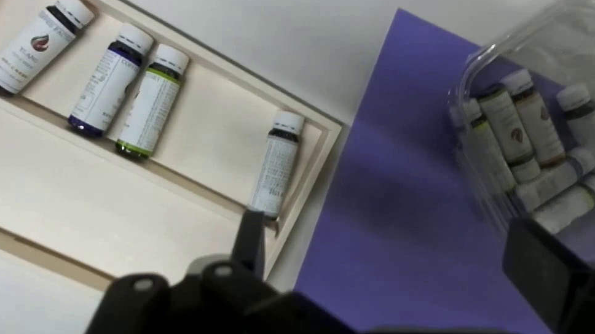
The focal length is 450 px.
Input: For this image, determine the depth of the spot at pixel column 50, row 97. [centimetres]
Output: About 31.9 centimetres
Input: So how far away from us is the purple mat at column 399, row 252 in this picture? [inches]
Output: About 14.3 inches
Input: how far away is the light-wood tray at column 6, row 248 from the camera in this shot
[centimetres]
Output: About 30.8 centimetres
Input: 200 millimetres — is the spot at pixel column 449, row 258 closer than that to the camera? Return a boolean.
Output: False
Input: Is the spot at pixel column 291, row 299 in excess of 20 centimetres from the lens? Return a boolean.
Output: False
